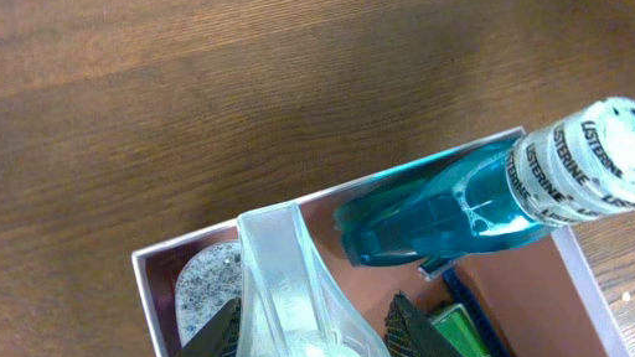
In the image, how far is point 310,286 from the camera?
90mm

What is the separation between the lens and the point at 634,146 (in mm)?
104

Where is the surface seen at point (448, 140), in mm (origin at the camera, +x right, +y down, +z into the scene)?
(98, -28, 299)

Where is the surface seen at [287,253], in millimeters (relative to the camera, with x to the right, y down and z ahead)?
(-7, 17, 92)

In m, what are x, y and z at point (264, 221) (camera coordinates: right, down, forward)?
(-0.012, 0.010, 0.096)

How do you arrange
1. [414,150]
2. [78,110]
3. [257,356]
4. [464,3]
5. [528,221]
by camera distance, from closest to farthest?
[257,356] < [528,221] < [78,110] < [414,150] < [464,3]

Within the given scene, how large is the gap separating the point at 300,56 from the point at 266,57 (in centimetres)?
2.5

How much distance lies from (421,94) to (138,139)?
202 mm

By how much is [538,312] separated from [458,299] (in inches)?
2.03

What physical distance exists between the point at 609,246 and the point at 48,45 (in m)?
0.425

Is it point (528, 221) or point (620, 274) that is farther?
point (620, 274)

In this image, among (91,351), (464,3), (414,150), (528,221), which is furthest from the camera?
(464,3)

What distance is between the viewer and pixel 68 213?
23.8cm

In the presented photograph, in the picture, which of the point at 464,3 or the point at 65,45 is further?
the point at 464,3

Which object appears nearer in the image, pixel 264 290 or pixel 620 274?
pixel 264 290

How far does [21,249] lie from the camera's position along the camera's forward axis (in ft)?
0.751

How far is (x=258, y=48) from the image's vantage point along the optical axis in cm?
28.9

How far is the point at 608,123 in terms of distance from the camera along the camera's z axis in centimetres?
10.5

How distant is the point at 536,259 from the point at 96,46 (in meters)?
0.302

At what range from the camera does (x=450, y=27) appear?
32.7 centimetres

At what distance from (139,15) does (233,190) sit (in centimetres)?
14.1

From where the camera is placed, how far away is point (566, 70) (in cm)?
33.9

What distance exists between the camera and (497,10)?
34.2 cm
